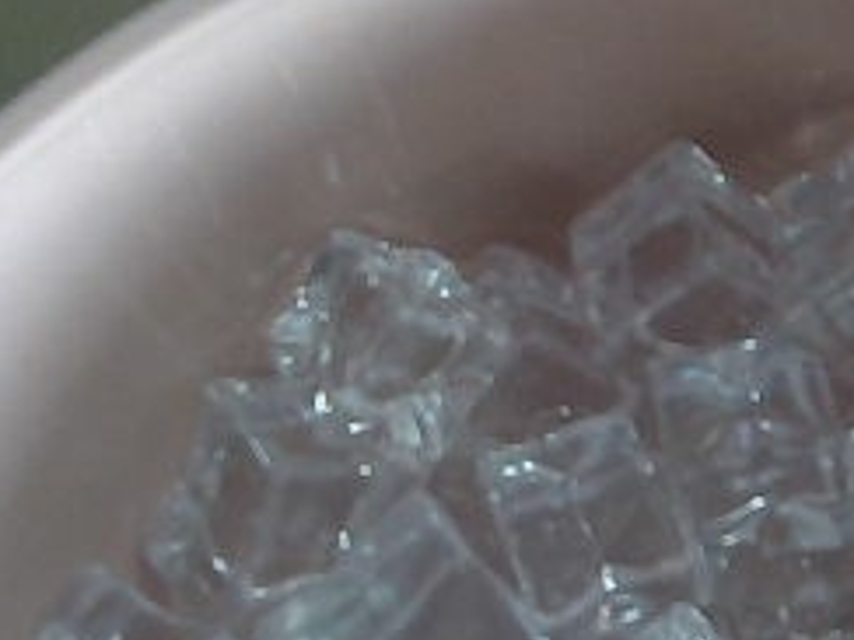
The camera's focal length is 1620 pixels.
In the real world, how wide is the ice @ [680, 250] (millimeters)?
It measures about 22 millimeters.
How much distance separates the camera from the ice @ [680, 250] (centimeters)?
Maybe 18.0 centimeters.
